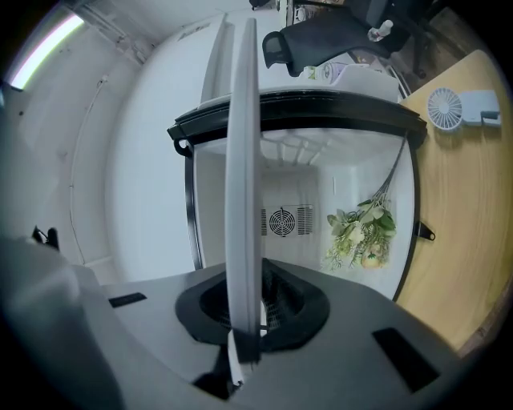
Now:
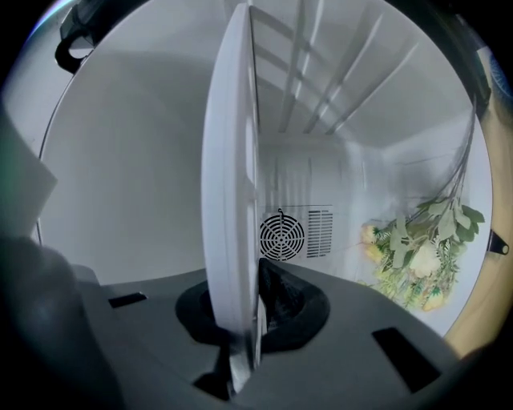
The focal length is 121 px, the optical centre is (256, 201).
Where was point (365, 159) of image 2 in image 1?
[336, 175]
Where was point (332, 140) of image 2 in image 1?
[311, 166]
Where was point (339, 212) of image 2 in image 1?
[316, 208]
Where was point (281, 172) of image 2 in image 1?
[281, 187]
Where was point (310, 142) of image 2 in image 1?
[298, 169]
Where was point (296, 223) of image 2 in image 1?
[289, 214]
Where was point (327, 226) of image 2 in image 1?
[309, 216]
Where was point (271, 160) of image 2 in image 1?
[276, 181]
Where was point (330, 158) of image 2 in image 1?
[310, 177]
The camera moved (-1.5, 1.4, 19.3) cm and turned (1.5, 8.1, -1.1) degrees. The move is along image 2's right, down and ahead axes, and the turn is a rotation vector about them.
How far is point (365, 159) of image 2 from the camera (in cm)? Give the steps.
Match in image 1: (336, 175)
Lens distortion: too large to triangulate
Depth ≈ 19.6 cm
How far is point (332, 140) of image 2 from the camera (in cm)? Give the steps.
Match in image 1: (311, 166)
Lens distortion: too large to triangulate
Depth ≈ 19.1 cm
